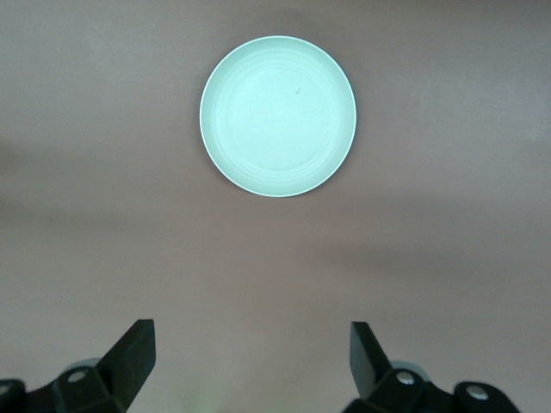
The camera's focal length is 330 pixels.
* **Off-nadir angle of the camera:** 15 deg
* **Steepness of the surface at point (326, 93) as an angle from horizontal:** 9 deg
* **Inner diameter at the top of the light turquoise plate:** 22 centimetres
